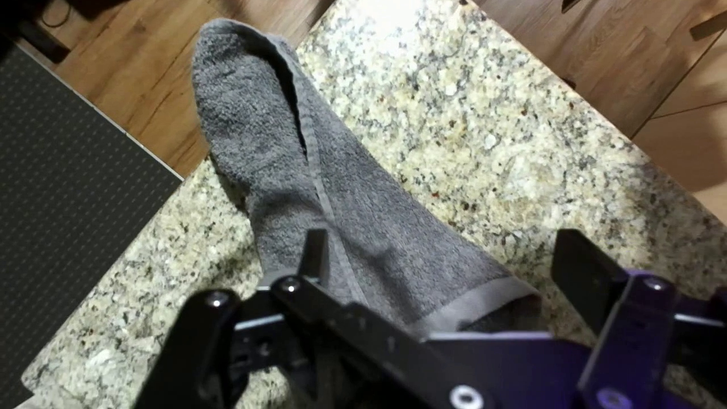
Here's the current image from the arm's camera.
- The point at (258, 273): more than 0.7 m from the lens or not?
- no
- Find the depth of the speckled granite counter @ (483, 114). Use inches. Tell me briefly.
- The speckled granite counter @ (483, 114) is at a depth of 13.9 in.
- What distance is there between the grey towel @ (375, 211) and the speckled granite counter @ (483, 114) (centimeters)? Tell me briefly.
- Straight-line distance, the grey towel @ (375, 211) to the speckled granite counter @ (483, 114): 13.0 cm.
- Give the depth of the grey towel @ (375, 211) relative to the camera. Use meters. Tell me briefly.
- The z-distance from the camera to the grey towel @ (375, 211) is 0.311 m.
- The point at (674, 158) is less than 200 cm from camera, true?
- yes
